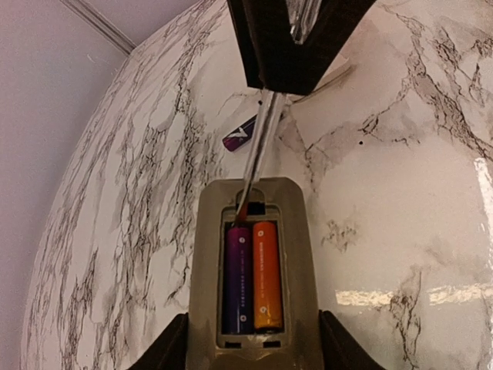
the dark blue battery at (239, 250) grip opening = 0.4 in
